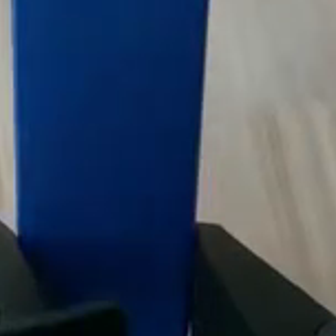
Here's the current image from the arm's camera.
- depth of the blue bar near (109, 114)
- 8.7cm
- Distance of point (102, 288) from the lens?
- 9.5cm
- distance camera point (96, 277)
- 9.4cm
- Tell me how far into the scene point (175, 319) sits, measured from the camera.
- 9.6cm
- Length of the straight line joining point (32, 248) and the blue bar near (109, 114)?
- 2.0cm
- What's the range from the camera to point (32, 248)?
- 9.2cm
